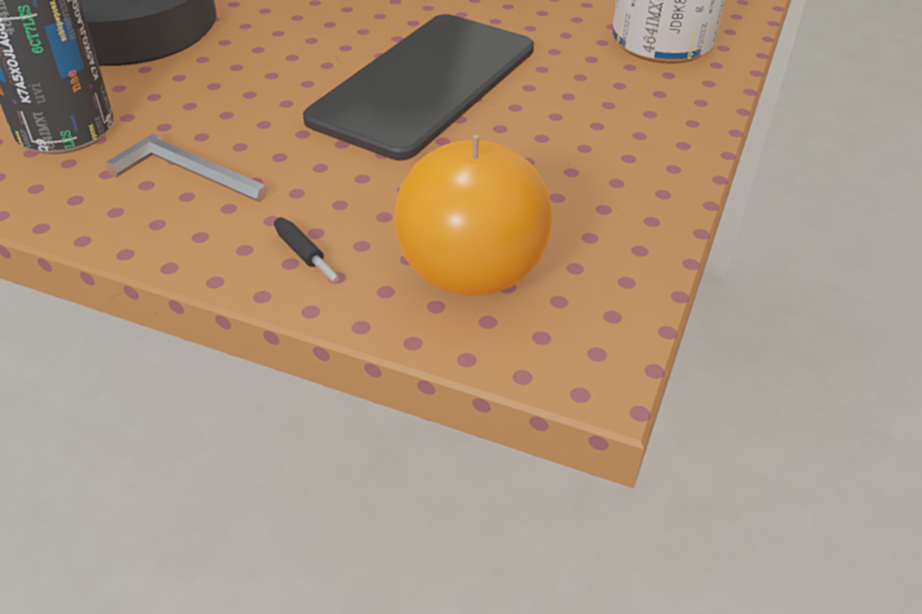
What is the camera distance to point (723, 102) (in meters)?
0.53

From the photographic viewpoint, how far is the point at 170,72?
21.52 inches

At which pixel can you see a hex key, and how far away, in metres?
(185, 163), 0.467 metres

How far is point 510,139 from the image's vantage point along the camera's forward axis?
49.9cm

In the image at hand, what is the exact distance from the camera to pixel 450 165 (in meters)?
0.37

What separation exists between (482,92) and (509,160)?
164 mm

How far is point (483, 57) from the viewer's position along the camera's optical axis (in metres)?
0.55

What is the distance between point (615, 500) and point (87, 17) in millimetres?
826

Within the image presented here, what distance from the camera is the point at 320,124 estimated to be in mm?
494

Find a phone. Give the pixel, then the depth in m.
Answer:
(419, 86), 0.523 m

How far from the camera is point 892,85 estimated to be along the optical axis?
1.87 metres

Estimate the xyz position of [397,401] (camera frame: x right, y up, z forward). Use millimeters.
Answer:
(-28, -41, 388)

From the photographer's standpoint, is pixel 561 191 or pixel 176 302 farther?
pixel 561 191

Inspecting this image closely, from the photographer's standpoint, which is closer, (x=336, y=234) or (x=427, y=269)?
(x=427, y=269)

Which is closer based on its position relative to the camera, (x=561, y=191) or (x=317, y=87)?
(x=561, y=191)

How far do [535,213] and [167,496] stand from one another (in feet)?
2.88

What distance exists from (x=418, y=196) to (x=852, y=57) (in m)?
1.88

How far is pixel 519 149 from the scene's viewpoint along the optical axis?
0.49 metres

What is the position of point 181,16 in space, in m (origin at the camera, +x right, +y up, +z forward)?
(-0.171, 0.178, 0.550)
